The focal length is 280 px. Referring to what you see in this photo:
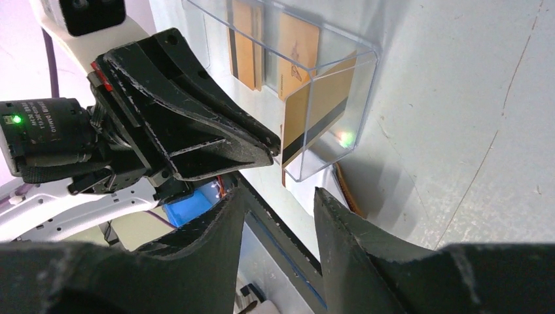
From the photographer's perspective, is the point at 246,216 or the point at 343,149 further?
the point at 246,216

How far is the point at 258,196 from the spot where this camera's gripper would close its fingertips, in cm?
35.4

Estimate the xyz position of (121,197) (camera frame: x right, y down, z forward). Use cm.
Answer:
(-27.5, 6.8, 48.6)

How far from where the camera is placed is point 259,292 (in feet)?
2.51

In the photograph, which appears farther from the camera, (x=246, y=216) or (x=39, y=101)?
(x=246, y=216)

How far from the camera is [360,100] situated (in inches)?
8.61

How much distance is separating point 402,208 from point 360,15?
14.9 centimetres

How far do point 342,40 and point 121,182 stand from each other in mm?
270

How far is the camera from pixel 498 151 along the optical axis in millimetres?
152

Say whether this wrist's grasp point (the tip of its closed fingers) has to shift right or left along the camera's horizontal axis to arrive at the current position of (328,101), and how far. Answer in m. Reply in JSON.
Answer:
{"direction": "right", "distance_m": 0.034}

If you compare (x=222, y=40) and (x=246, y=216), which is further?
(x=246, y=216)

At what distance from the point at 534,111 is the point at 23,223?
46.2 cm

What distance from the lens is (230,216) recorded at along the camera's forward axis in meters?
0.10

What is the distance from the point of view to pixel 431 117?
176 mm

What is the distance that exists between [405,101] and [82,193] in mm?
331

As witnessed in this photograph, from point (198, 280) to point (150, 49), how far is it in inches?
7.09

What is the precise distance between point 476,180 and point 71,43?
0.878 ft

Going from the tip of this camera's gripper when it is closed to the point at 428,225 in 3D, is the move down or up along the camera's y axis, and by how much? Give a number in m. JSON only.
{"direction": "down", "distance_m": 0.033}

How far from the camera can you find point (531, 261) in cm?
3.3

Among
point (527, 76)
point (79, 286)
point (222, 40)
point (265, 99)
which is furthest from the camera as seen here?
point (222, 40)

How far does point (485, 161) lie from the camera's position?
0.522 ft

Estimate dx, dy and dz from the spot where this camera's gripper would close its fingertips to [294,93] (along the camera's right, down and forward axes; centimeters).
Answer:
(0.9, -5.4, 1.0)

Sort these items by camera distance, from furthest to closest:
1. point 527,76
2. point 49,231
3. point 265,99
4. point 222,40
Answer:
point 49,231 → point 222,40 → point 265,99 → point 527,76

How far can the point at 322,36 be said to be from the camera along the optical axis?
22.5cm

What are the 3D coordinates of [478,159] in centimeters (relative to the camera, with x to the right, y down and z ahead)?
(11.6, 0.1, 16.2)

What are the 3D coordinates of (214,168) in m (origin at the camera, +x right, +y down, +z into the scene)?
(-0.046, 0.007, 0.200)

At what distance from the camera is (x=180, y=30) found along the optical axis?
498mm
